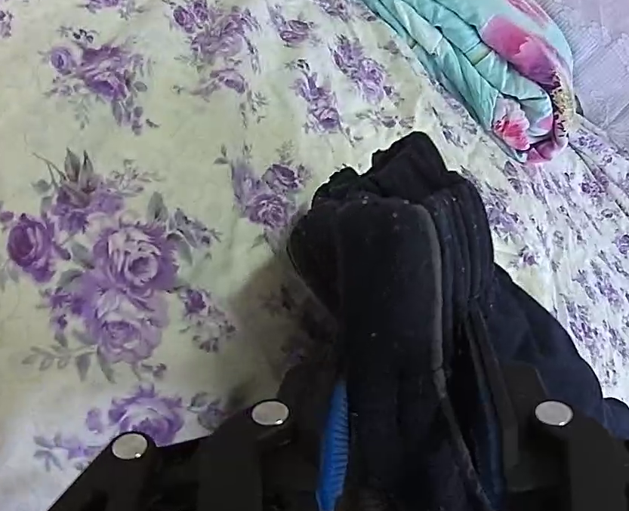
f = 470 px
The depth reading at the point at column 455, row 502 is 3.7 inches.
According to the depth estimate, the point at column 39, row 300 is 4.3 inches from the camera.
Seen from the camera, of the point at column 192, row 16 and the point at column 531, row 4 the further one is the point at column 531, row 4.
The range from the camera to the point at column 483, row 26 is 16.6 inches.
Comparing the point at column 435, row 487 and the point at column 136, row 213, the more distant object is the point at column 136, row 213.
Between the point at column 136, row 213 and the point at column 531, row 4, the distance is 29.2 inches.
